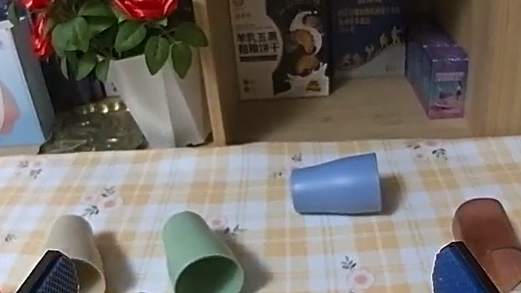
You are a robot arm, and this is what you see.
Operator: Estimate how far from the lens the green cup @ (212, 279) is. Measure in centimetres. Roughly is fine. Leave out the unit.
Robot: 50
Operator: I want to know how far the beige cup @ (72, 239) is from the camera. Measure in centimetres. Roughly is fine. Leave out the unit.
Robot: 49
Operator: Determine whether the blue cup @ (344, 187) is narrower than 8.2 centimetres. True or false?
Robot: True.
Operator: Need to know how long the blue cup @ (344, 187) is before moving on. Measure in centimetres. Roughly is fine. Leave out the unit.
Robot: 11
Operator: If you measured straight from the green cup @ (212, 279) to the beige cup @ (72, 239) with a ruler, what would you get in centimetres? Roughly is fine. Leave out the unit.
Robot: 16
